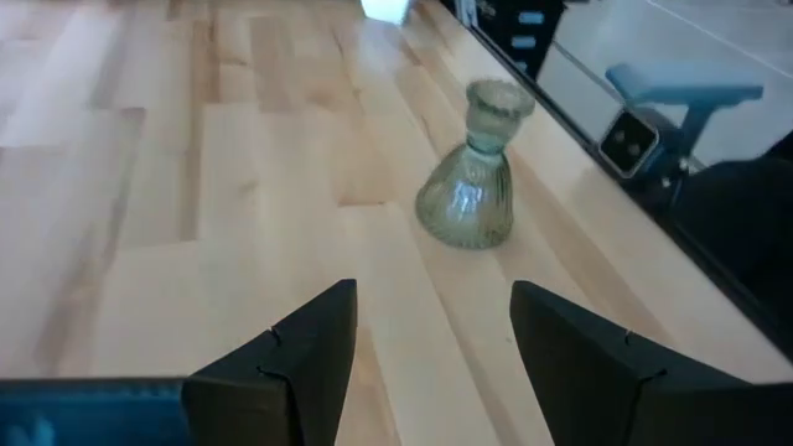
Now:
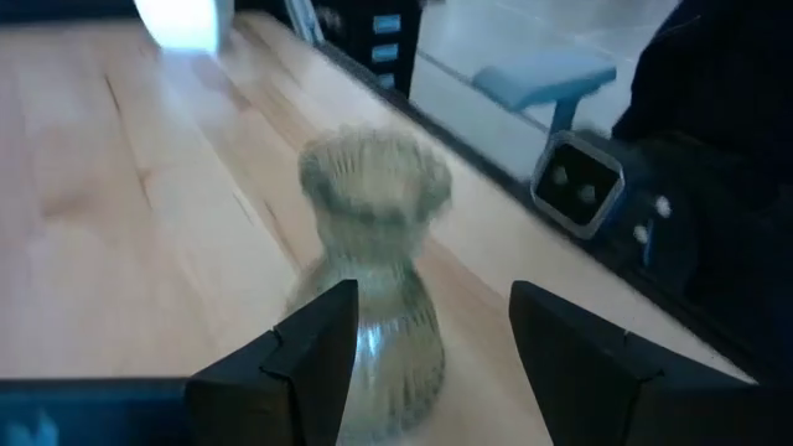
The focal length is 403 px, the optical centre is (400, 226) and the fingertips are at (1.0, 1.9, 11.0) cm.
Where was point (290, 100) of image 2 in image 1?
[445, 63]
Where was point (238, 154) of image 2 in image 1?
[409, 89]
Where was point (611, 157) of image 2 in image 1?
[652, 123]
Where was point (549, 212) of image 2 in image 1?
[607, 161]
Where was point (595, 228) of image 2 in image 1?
[633, 172]
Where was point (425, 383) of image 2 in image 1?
[500, 229]
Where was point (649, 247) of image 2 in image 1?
[676, 197]
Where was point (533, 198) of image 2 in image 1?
[599, 152]
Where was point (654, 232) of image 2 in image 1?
[681, 185]
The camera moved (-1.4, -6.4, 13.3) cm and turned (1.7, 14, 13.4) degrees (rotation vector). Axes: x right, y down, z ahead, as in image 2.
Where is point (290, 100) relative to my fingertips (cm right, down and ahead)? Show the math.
Same point in image 1: (445, 63)
Lens distortion: small
Without the rotation = (445, 63) rotated by (-1.7, -14, -13.4) degrees = (309, 80)
Disparity in y = 80 - 100 = -20 px
Pixels from centre = 80 - 226 = -146 px
Depth = (focal length · move down - pixels from centre · move ahead) / disparity = (403 · (-6.4) - (-146) · 13.3) / (-20) = (-2579.2 - (-1941.8)) / (-20) = -637.4 / (-20) = 31.9 cm
Right of the camera = (x - centre x) · depth / focal length = (290 - 400) · 31.9 / 403 = -8.7 cm
Down from the camera = (y - centre y) · depth / focal length = (100 - 226) · 31.9 / 403 = -10.0 cm
From the fingertips = (right, down, depth) - fingertips = (-8.7, -10.0, 31.9) - (1.0, 1.9, 11.0) = (-9.7, -11.9, 20.9) cm
Between the fingers? no
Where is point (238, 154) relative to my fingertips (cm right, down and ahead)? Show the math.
Same point in image 1: (409, 89)
Lens distortion: small
Without the rotation = (409, 89) rotated by (-1.7, -14, -13.4) degrees = (278, 111)
Disparity in y = 111 - 154 = -43 px
Pixels from centre = 111 - 226 = -115 px
Depth = (focal length · move down - pixels from centre · move ahead) / disparity = (403 · (-6.4) - (-115) · 13.3) / (-43) = (-2579.2 - (-1529.5)) / (-43) = -1049.7 / (-43) = 24.4 cm
Right of the camera = (x - centre x) · depth / focal length = (238 - 400) · 24.4 / 403 = -9.8 cm
Down from the camera = (y - centre y) · depth / focal length = (154 - 226) · 24.4 / 403 = -4.4 cm
From the fingertips = (right, down, depth) - fingertips = (-9.8, -4.4, 24.4) - (1.0, 1.9, 11.0) = (-10.8, -6.3, 13.4) cm
Between the fingers? no
